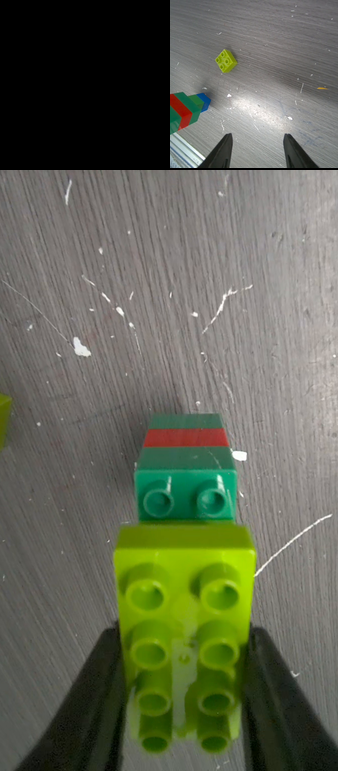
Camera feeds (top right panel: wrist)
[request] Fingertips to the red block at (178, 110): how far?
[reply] The straight-line distance between the gripper tips and the red block at (178, 110) is 0.167 m.
